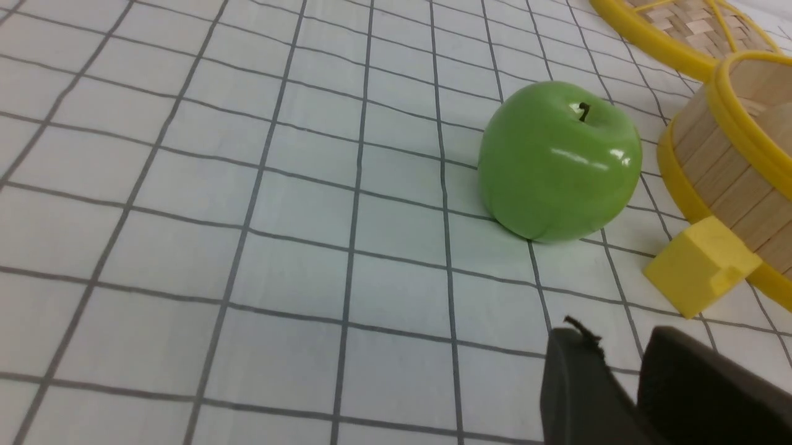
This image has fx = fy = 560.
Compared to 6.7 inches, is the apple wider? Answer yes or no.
no
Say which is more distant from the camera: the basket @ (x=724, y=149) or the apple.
the basket
